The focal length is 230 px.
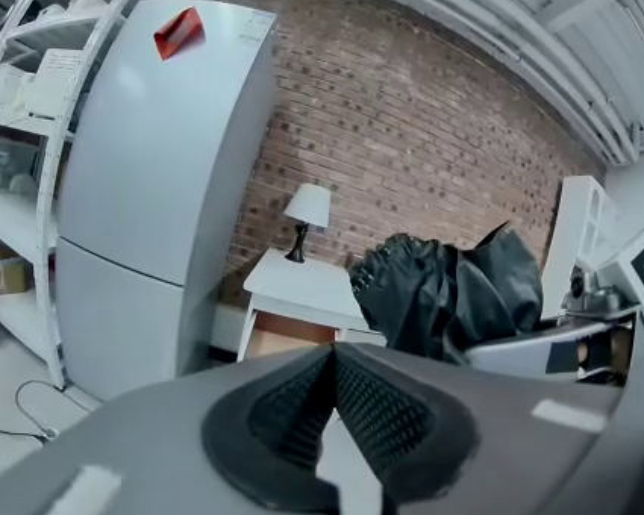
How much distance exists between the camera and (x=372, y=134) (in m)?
1.136

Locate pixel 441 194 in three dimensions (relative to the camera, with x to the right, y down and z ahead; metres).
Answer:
(0.732, -0.376, 1.253)

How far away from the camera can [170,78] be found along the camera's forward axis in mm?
458

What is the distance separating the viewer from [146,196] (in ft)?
1.746

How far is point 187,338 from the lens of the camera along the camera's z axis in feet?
2.472

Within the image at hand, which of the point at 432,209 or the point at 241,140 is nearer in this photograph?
the point at 241,140

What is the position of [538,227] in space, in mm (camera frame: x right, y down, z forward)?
(1761, -198, 1407)

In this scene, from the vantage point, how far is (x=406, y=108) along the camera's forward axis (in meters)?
1.119

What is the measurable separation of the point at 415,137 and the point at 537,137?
3.956 feet

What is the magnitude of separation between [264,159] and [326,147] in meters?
0.335

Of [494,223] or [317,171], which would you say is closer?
[317,171]

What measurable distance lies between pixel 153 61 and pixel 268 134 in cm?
68.8

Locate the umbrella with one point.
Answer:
[447, 293]

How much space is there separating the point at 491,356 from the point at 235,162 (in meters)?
0.845

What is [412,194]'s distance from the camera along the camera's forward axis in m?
1.234

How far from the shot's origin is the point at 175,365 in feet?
2.202

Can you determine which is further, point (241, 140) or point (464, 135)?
point (464, 135)

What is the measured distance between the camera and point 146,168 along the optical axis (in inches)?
20.23
